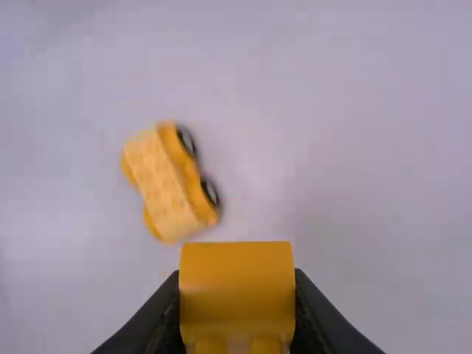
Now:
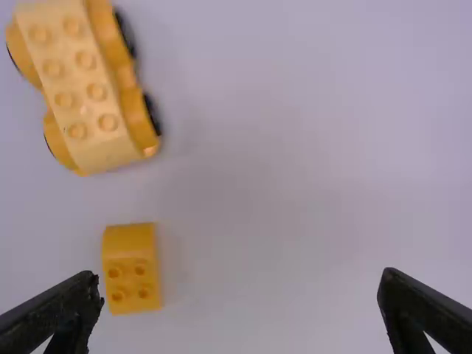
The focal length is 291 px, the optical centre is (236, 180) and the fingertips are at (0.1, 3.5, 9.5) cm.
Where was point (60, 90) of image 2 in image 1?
[148, 188]
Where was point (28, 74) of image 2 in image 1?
[131, 181]
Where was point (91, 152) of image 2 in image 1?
[169, 225]
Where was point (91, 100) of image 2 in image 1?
[166, 191]
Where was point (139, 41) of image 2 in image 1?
[200, 143]
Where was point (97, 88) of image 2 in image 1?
[169, 183]
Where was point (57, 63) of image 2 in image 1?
[145, 172]
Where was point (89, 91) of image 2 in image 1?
[164, 186]
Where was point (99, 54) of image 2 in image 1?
[169, 161]
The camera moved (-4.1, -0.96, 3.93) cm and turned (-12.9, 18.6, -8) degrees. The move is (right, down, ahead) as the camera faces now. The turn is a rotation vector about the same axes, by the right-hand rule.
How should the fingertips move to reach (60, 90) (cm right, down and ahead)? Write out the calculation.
Match in image 1: (148, 188)
Lens distortion: small
Without the rotation = (148, 188) rotated by (12.9, -18.6, 8) degrees = (29, 94)
Shift in x = 29 − 60 = -31 px
Pixels from centre = 29 − 236 = -207 px
Depth = (focal length × move right − pixels from centre × move ahead) ÷ shift = (291 × (-4.1) − (-207) × 3.93) ÷ (-31) = (-1193.1 − (-813.51)) ÷ (-31) = -379.59 ÷ (-31) = 12.2 cm
Right of the camera ≈ -7.6 cm
Down from the camera ≈ -3.8 cm
From the fingertips = (right, down, depth) − fingertips = (-7.6, -3.8, 12.2) − (0.1, 3.5, 9.5) = (-7.7, -7.3, 2.7) cm
If I closed now, would that point be between the fingertips? no
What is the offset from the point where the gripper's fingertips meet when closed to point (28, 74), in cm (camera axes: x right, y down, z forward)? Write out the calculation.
Match in image 1: (131, 181)
Lens distortion: small, but the shift is too small to rely on once the turn is undone
Estimated depth ≈ 13.4 cm
Right of the camera ≈ -9.8 cm
Down from the camera ≈ -4.9 cm
From the fingertips = (right, down, depth) − fingertips = (-9.8, -4.9, 13.4) − (0.1, 3.5, 9.5) = (-9.9, -8.4, 3.9) cm
If I closed now, would that point be between the fingertips? no
